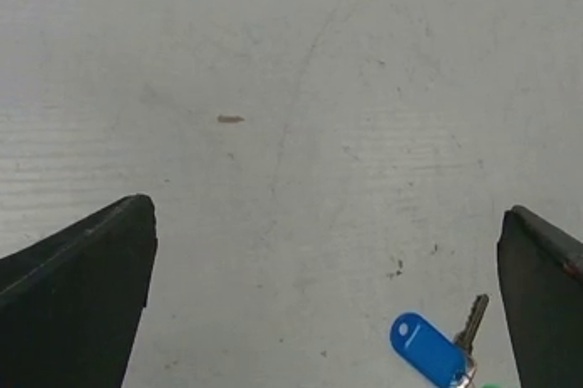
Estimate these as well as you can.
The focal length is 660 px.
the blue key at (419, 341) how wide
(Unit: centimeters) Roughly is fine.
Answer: About 2 cm across.
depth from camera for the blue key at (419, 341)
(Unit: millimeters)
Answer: I'd say 329 mm.
